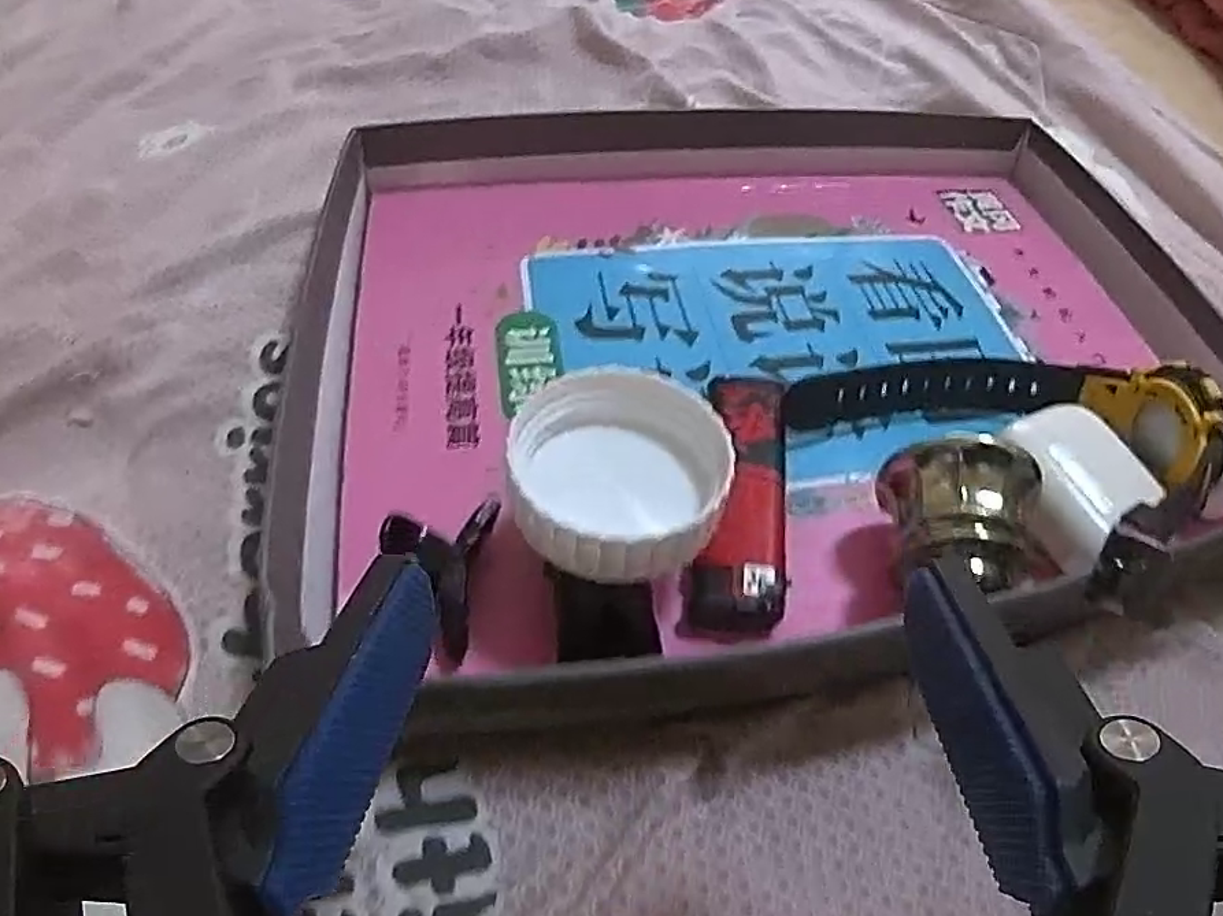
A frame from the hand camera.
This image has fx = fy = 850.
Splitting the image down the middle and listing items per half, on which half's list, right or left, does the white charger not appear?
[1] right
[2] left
2
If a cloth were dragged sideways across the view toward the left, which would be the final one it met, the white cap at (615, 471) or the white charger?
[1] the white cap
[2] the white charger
1
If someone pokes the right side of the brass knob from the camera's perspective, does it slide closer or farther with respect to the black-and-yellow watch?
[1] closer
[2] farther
2
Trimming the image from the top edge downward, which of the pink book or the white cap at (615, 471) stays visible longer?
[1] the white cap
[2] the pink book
1
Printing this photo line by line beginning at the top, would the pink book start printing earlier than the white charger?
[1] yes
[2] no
1
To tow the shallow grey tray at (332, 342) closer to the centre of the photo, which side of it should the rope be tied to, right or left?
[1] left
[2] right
2
